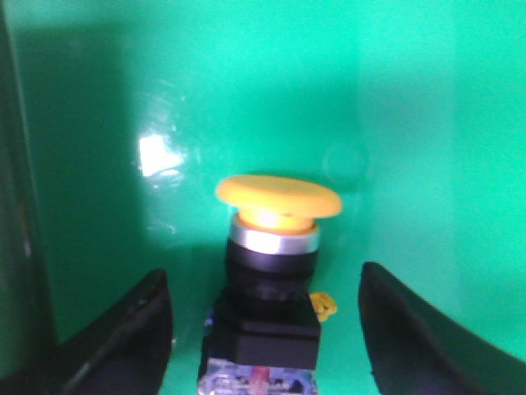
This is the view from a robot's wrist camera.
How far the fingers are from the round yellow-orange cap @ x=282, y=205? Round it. about 1 inch
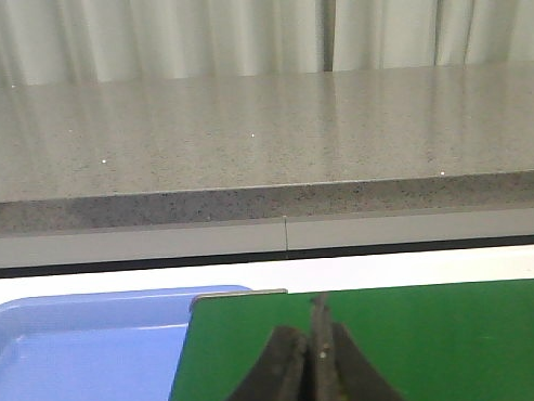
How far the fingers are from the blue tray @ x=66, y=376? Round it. about 16 inches
